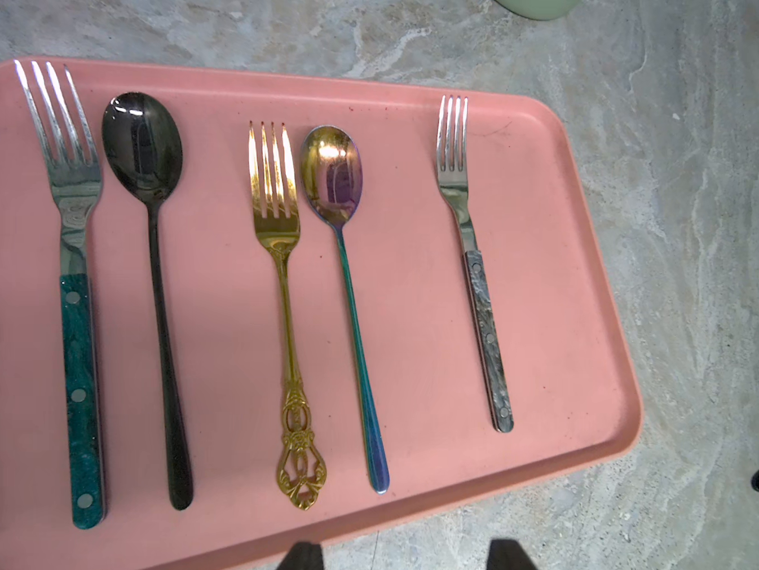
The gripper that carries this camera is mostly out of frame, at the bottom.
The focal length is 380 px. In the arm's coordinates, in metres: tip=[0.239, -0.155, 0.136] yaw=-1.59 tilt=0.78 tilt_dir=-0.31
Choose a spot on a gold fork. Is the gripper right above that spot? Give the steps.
Gold fork: at (281, 245)
Where the gripper would land: (345, 499)
Gap right in the image ≈ -0.045 m
Gap up in the image ≈ 0.137 m
Image right, in the arm's axes = (cos(yaw), sin(yaw)) = (cos(-1.59), sin(-1.59)) = (-0.019, -1.000)
Image up, in the arm's axes = (-sin(yaw), cos(yaw)) = (1.000, -0.019)
Move = gap right * image right + gap up * image up = -0.045 * (-0.019, -1.000) + 0.137 * (1.000, -0.019) = (0.138, 0.042) m
Target = tip + move = (0.239, -0.155) + (0.138, 0.042) = (0.377, -0.113) m
Length of the move = sqrt(0.138^2 + 0.042^2) = 0.144 m
Lined up (within 0.02 m)? 0.144 >= 0.02, so no
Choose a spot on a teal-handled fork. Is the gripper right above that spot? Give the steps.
Teal-handled fork: at (78, 362)
Where the gripper would land: (345, 499)
Gap right in the image ≈ -0.134 m
Gap up in the image ≈ 0.064 m
Image right, in the arm's axes = (cos(yaw), sin(yaw)) = (cos(-1.59), sin(-1.59)) = (-0.019, -1.000)
Image up, in the arm's axes = (-sin(yaw), cos(yaw)) = (1.000, -0.019)
Move = gap right * image right + gap up * image up = -0.134 * (-0.019, -1.000) + 0.064 * (1.000, -0.019) = (0.067, 0.133) m
Target = tip + move = (0.239, -0.155) + (0.067, 0.133) = (0.306, -0.022) m
Length of the move = sqrt(0.067^2 + 0.133^2) = 0.149 m
Lined up (within 0.02 m)? 0.149 >= 0.02, so no
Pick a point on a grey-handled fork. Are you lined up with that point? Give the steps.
Grey-handled fork: at (480, 304)
Where the gripper would land: (345, 499)
Gap right in the image ≈ 0.087 m
Gap up in the image ≈ 0.114 m
Image right, in the arm's axes = (cos(yaw), sin(yaw)) = (cos(-1.59), sin(-1.59)) = (-0.019, -1.000)
Image up, in the arm's axes = (-sin(yaw), cos(yaw)) = (1.000, -0.019)
Move = gap right * image right + gap up * image up = 0.087 * (-0.019, -1.000) + 0.114 * (1.000, -0.019) = (0.112, -0.089) m
Target = tip + move = (0.239, -0.155) + (0.112, -0.089) = (0.351, -0.244) m
Length of the move = sqrt(0.112^2 + (-0.089)^2) = 0.143 m
Lined up (within 0.02 m)? 0.143 >= 0.02, so no
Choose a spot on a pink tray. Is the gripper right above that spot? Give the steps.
Pink tray: at (562, 350)
Where the gripper would land: (345, 499)
Gap right in the image ≈ 0.154 m
Gap up in the image ≈ 0.090 m
Image right, in the arm's axes = (cos(yaw), sin(yaw)) = (cos(-1.59), sin(-1.59)) = (-0.019, -1.000)
Image up, in the arm's axes = (-sin(yaw), cos(yaw)) = (1.000, -0.019)
Move = gap right * image right + gap up * image up = 0.154 * (-0.019, -1.000) + 0.090 * (1.000, -0.019) = (0.087, -0.156) m
Target = tip + move = (0.239, -0.155) + (0.087, -0.156) = (0.326, -0.311) m
Length of the move = sqrt(0.087^2 + (-0.156)^2) = 0.179 m
Lined up (within 0.02 m)? 0.179 >= 0.02, so no
